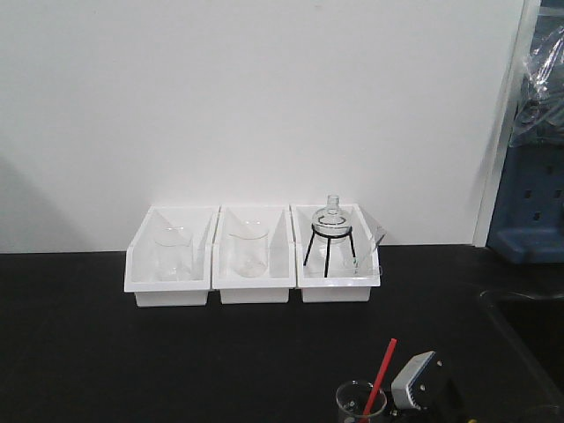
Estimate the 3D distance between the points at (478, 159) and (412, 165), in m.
0.151
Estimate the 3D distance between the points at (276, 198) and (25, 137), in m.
0.542
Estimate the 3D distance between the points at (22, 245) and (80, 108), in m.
0.357
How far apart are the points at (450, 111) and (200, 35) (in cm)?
54.0
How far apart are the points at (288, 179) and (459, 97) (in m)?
0.399
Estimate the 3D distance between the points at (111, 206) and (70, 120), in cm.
20.3
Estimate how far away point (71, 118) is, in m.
0.894
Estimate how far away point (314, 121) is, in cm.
91.6
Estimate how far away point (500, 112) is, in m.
0.919
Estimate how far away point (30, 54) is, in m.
0.833
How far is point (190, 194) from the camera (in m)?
0.968
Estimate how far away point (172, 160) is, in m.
0.934
